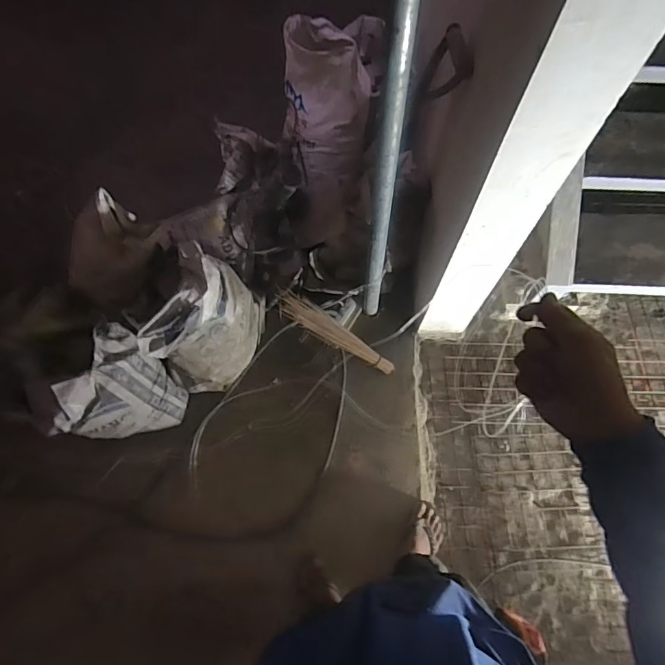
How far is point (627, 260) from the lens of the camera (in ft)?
5.384

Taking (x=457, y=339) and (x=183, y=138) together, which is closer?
(x=457, y=339)

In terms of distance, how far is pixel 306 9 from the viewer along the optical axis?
217.5cm

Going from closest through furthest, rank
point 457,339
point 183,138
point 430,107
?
point 430,107, point 457,339, point 183,138

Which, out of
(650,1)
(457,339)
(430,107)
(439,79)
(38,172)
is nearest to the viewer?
(650,1)

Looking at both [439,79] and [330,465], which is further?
[330,465]

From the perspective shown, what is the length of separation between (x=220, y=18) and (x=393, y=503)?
6.965 feet

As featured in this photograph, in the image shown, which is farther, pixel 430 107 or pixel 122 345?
pixel 430 107

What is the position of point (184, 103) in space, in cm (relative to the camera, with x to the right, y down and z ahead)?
(-67.5, -104.5, 210.7)

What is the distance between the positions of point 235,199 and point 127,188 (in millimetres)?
777

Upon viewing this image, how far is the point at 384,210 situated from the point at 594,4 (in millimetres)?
581

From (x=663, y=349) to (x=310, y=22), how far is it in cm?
165.1

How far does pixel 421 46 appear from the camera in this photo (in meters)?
1.114

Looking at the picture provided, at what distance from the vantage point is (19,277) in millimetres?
1731

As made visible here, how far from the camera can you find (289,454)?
144.6cm

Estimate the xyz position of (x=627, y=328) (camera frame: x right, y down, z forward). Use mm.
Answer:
(1076, -16, 1681)

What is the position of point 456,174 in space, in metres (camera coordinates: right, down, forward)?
(0.310, -0.396, 1.154)

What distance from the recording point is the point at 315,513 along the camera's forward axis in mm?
1378

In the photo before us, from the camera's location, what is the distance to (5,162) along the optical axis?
1701 millimetres

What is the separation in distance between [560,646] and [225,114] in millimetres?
2418

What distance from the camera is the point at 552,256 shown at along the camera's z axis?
1507 mm

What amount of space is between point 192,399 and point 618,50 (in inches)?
52.10

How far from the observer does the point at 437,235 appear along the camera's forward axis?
135.0cm
